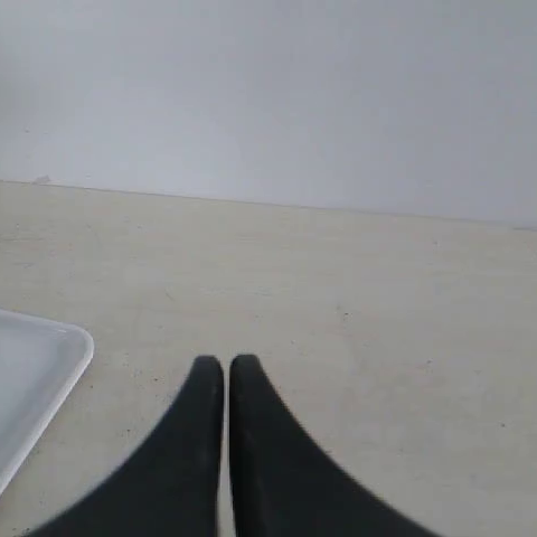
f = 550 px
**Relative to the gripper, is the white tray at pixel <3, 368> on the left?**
yes

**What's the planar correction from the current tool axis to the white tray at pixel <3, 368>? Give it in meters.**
0.156 left, then 0.142 down

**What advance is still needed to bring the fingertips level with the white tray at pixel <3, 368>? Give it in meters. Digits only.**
0.231

